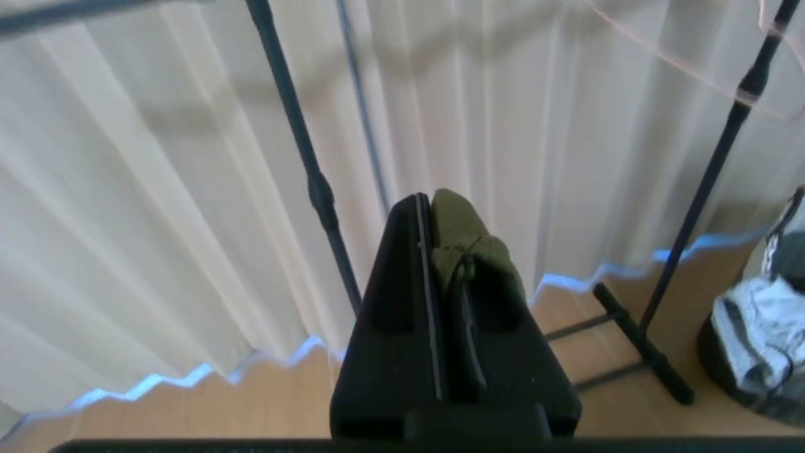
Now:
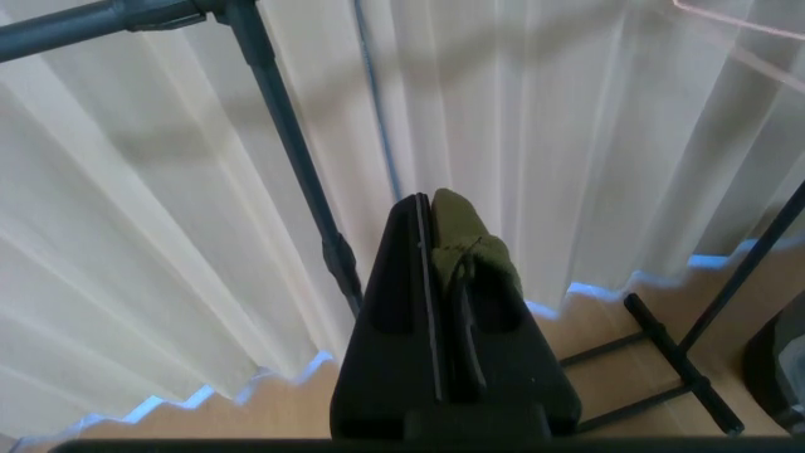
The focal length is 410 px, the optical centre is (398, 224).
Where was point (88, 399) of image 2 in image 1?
[93, 373]
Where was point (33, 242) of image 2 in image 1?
[65, 204]
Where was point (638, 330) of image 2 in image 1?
[603, 314]
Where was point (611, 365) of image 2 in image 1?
[579, 346]
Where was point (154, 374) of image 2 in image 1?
[155, 348]
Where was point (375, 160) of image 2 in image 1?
[357, 139]
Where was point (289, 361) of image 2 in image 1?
[281, 341]
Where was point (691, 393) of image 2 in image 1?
[649, 367]
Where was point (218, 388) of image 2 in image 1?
[215, 365]
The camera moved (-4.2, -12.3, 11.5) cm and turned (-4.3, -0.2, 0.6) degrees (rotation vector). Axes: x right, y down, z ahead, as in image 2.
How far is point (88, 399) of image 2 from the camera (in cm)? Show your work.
Same point in image 1: (93, 373)
Lens distortion: small
Corrected for the turn = (93, 373) rotated by (4.3, 0.2, -0.6) degrees = (104, 342)
Disparity in y = 342 − 399 = -57 px
Pixels from centre = 342 − 224 = 118 px
Depth = (focal length × move down − pixels from centre × move ahead) / disparity = (410 × (-12.3) − 118 × 11.5) / (-57) = (-5043 − 1357) / (-57) = -6400 / (-57) = 112.3 cm
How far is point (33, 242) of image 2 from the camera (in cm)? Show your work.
Same point in image 1: (65, 204)
Lens distortion: small
Corrected for the turn = (65, 204) rotated by (4.3, 0.2, -0.6) degrees = (65, 177)
Disparity in y = 177 − 242 = -65 px
Pixels from centre = 177 − 224 = -47 px
Depth = (focal length × move down − pixels from centre × move ahead) / disparity = (410 × (-12.3) − (-47) × 11.5) / (-65) = (-5043 − (-540.5)) / (-65) = -4502.5 / (-65) = 69.3 cm
